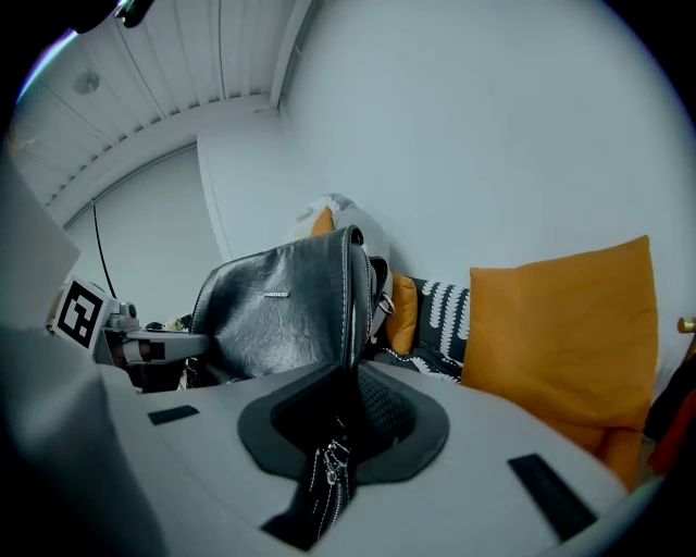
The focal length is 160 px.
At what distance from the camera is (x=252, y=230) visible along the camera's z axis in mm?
1460

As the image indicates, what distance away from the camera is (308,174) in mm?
1324

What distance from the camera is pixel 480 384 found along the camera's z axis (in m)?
0.343

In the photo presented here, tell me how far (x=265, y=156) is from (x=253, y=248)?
979 mm

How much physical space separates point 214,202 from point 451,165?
184.1 centimetres

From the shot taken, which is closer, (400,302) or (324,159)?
(400,302)

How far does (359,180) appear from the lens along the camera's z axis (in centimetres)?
84.0

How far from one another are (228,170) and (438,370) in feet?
7.194

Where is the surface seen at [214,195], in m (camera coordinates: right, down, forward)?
(-1.281, -0.803, 1.224)

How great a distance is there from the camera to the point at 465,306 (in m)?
0.524

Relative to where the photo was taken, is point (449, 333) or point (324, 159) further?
point (324, 159)

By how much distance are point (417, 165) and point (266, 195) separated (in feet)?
4.826

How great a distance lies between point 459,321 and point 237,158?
216.9cm

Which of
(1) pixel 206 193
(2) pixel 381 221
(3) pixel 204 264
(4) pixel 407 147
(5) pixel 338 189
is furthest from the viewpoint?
(3) pixel 204 264

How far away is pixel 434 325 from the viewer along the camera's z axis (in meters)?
0.635

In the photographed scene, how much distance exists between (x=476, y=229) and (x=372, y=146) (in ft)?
2.075

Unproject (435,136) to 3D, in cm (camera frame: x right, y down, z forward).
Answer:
(31.2, -51.4, 44.4)

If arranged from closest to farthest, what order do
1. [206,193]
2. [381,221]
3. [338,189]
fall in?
[381,221]
[338,189]
[206,193]

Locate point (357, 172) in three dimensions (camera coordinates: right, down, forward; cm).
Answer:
(4.7, -60.1, 83.5)

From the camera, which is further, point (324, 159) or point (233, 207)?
point (233, 207)

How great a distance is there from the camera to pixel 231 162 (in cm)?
123.2

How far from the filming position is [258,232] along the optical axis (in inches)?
58.54

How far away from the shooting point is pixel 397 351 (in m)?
0.684
